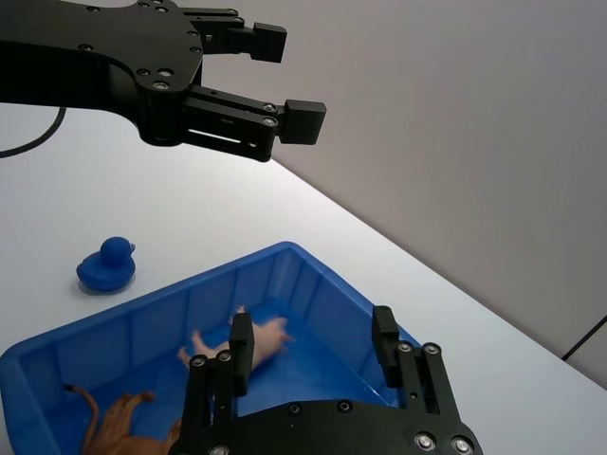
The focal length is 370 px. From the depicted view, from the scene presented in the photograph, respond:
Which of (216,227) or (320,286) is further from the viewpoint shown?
(216,227)

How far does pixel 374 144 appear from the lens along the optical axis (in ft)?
1.789

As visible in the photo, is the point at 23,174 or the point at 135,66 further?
the point at 23,174

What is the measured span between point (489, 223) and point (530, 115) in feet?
0.432

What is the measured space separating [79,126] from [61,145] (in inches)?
2.77

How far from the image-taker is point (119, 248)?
347 millimetres

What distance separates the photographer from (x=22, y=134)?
55.3cm

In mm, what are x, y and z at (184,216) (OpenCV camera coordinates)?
(-152, -15, 486)

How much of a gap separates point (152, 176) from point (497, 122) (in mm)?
458

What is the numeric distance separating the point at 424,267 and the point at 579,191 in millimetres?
200

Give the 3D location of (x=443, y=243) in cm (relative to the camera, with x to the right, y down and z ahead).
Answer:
(19.4, 2.1, 50.9)

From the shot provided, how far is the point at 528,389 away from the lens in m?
0.385

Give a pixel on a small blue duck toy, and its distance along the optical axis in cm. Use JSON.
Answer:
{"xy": [107, 265], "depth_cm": 34.8}

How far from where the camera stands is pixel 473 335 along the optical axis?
1.416 ft

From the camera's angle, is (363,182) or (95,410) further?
(363,182)

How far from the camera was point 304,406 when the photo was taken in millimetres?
111

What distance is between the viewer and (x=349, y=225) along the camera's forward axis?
1.838 feet

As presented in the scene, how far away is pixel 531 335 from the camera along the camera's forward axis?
0.459 metres
